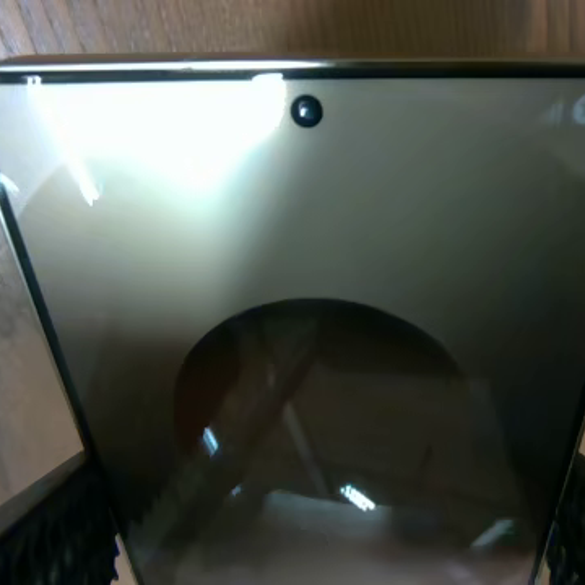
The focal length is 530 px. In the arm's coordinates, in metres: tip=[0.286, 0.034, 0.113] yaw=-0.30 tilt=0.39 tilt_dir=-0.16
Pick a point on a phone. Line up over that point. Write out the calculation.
Phone: at (324, 236)
Spot straight below the gripper: (338, 480)
Error right in the image ≈ -0.006 m
Error up in the image ≈ 0.049 m
Image right, in the arm's axes = (cos(yaw), sin(yaw)) = (cos(-0.30), sin(-0.30)) = (0.955, -0.296)
Image up, in the arm's axes = (-sin(yaw), cos(yaw)) = (0.296, 0.955)
Move = error right · image right + error up · image up = -0.006 · (0.955, -0.296) + 0.049 · (0.296, 0.955) = (0.009, 0.049) m
Goal = tip + move = (0.286, 0.034) + (0.009, 0.049) = (0.295, 0.083) m
Distance to move = √(0.009² + 0.049²) = 0.050 m
Already lined up (within 0.02 m)? 0.050 ≥ 0.02, so no
